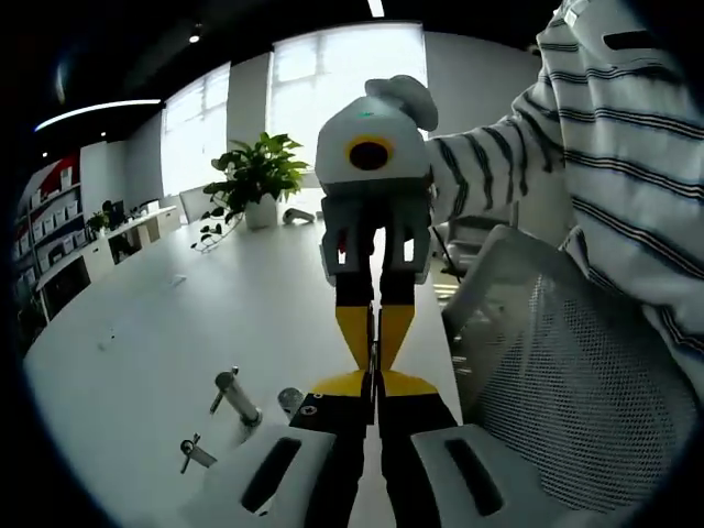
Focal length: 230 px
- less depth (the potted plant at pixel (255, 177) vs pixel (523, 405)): pixel (523, 405)
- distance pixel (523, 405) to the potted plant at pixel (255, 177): 89 cm
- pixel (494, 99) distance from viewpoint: 165 cm
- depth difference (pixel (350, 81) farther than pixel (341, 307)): 172 cm
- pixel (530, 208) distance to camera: 200 cm
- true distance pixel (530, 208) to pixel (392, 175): 265 cm
